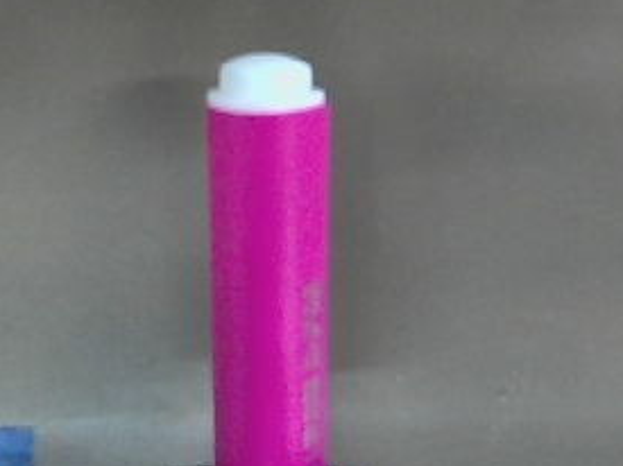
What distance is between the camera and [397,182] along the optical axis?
0.164 meters

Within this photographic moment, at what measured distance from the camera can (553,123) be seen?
0.162 meters

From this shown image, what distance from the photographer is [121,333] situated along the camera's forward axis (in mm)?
171

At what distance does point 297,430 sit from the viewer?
0.143 metres

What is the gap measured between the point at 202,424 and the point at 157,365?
13 mm

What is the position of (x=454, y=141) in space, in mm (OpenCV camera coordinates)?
(21, -14, 162)

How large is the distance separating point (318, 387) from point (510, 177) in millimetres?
46

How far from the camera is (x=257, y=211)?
13.4 centimetres

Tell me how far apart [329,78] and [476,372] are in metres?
0.055

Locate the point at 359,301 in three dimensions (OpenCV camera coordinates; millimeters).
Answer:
(7, 11, 171)

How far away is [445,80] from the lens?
15.8 cm

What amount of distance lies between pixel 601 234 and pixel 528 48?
32mm

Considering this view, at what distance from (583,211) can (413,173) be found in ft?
0.088

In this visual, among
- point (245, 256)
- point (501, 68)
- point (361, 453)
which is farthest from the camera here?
point (361, 453)

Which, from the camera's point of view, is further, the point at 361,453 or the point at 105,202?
the point at 361,453

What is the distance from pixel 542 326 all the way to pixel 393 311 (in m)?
0.024

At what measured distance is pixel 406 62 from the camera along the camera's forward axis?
0.156m

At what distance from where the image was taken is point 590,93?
0.526ft

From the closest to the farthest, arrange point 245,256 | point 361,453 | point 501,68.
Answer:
point 245,256 < point 501,68 < point 361,453

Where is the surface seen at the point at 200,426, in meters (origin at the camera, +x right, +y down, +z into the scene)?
(-0.019, 0.032, 0.178)

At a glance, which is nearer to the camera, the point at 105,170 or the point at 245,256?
the point at 245,256

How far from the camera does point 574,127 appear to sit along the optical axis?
0.532 ft
